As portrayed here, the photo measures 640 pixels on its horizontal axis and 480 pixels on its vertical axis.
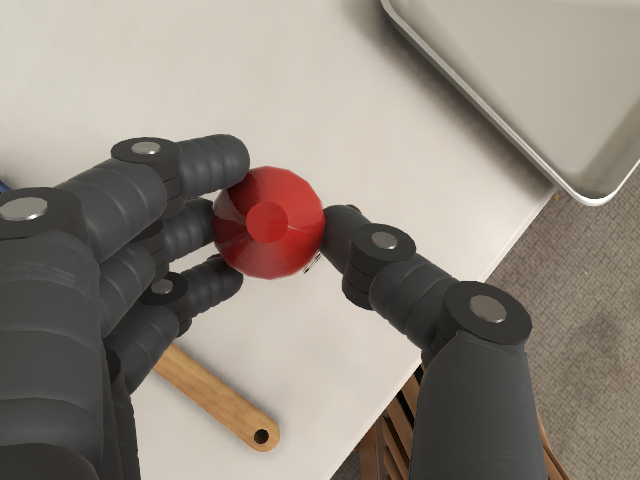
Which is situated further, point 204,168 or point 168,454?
point 168,454

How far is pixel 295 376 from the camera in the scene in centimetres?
22.6

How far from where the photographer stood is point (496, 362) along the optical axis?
8.0 centimetres

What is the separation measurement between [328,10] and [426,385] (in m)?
0.22

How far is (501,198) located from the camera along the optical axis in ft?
0.81

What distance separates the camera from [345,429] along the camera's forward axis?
230mm

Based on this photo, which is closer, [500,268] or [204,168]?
[204,168]

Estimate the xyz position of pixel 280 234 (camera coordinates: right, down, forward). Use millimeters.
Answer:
(-11, -2, 112)

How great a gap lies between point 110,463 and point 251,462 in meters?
0.18

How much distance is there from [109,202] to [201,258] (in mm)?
141

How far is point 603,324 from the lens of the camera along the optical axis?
3.764 feet

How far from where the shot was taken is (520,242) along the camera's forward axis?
1.11m

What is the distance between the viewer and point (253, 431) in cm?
21.3

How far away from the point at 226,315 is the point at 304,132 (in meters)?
0.11

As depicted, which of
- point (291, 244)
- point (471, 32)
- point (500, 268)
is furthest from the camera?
point (500, 268)

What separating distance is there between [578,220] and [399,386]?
45.27 inches

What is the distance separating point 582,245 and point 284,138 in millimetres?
1204

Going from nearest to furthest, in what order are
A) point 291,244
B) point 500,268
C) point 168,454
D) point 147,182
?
1. point 147,182
2. point 291,244
3. point 168,454
4. point 500,268

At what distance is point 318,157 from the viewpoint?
0.749 feet

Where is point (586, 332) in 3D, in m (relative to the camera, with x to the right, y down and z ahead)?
(0.774, 0.269, 1.138)

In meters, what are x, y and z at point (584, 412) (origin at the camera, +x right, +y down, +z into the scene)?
(0.767, 0.500, 1.136)

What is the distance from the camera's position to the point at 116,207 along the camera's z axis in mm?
80

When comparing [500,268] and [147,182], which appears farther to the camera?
[500,268]
